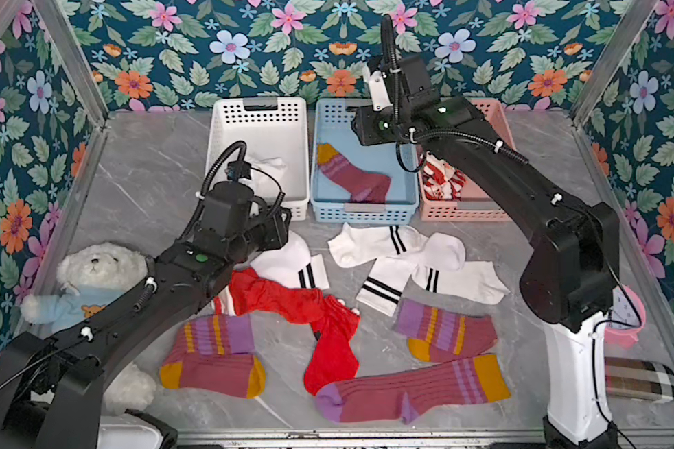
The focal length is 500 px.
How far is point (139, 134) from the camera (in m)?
1.190
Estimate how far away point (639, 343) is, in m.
0.864
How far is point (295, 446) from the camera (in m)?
0.780
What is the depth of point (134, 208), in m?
1.057
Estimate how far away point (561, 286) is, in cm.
53.6
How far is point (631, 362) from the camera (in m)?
0.840
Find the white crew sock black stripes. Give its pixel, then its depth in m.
(381, 290), 0.936 m
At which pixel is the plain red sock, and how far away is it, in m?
(333, 359), 0.855 m
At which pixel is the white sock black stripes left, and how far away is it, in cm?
(292, 265), 96.9 cm
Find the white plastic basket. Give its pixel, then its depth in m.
(270, 137), 1.174 m
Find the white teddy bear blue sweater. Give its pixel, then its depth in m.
(88, 274), 0.850 m
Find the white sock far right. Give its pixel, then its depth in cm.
(444, 269), 96.1 cm
